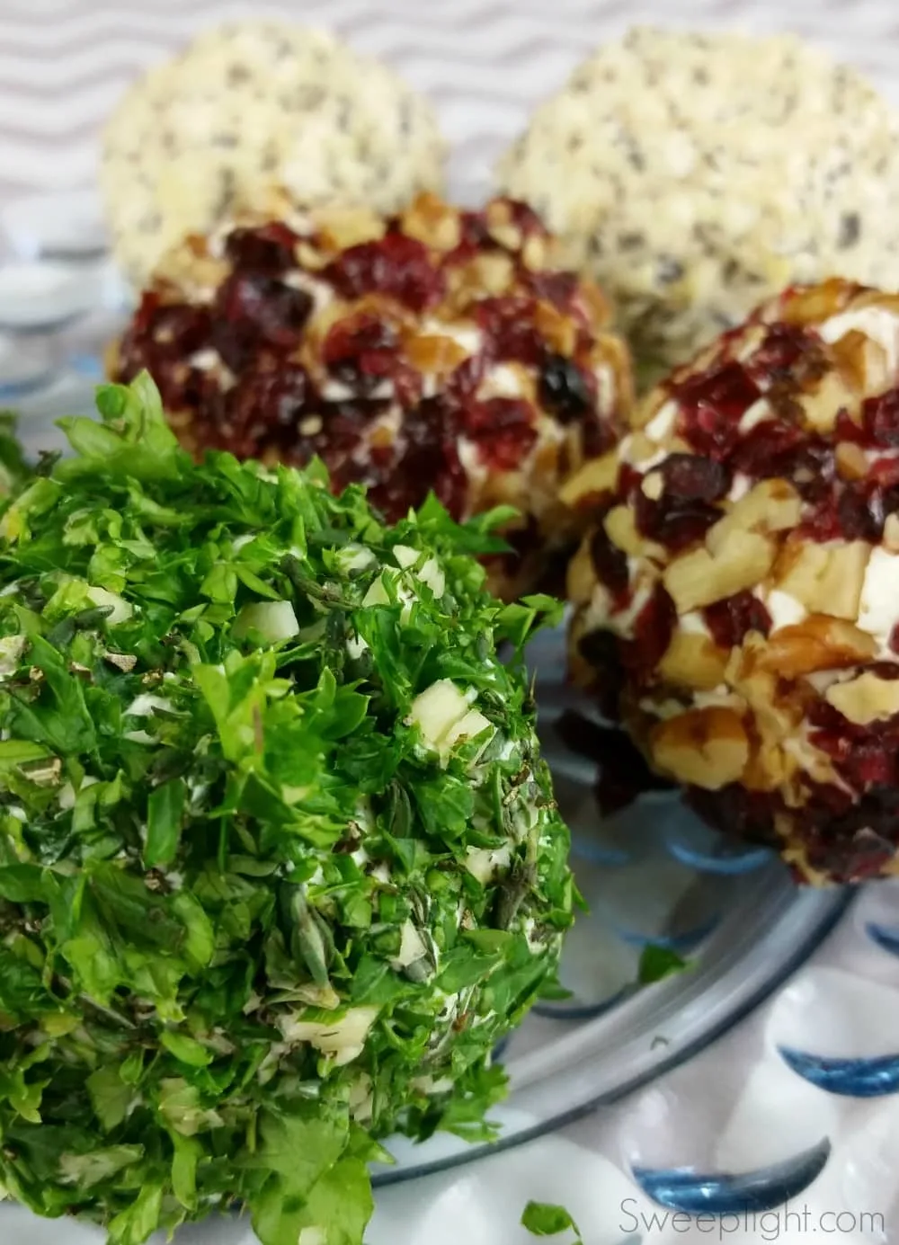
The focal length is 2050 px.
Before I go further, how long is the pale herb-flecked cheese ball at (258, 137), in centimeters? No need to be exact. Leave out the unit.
5
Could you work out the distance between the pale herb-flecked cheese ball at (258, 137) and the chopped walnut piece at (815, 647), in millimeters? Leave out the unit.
135
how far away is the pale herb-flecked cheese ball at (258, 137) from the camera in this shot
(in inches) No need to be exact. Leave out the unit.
13
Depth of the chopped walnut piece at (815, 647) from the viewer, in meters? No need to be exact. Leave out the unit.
0.25
